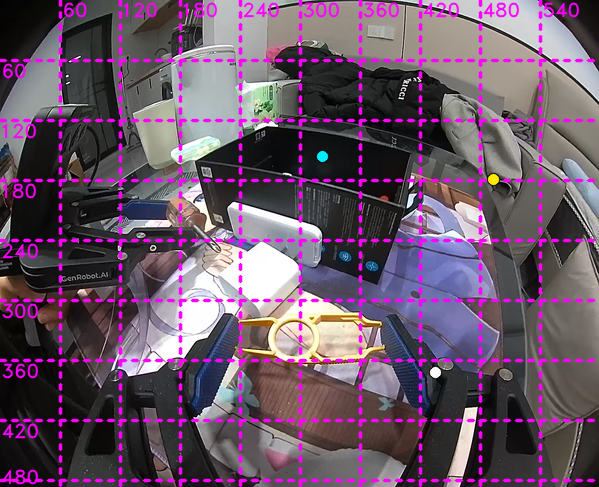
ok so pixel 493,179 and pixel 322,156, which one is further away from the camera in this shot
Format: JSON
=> {"result": "pixel 493,179"}
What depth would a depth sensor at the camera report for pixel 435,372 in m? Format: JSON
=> {"result_m": 0.06}
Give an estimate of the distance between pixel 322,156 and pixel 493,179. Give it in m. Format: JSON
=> {"result_m": 0.72}
